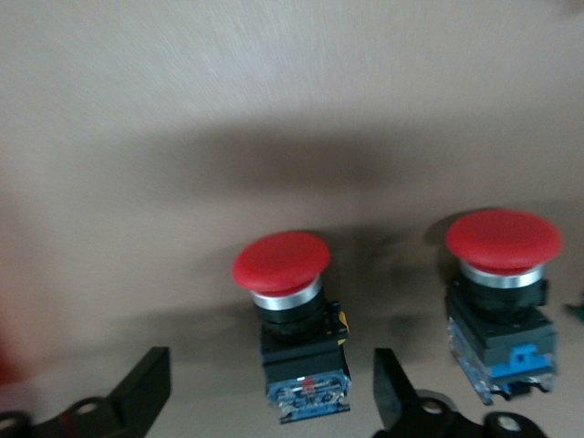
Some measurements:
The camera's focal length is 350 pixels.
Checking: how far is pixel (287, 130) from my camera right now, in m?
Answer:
0.142 metres
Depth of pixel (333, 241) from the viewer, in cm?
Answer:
15.8 centimetres
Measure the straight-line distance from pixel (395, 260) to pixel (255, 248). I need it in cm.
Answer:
6.5 centimetres
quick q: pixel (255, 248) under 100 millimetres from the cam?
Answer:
no
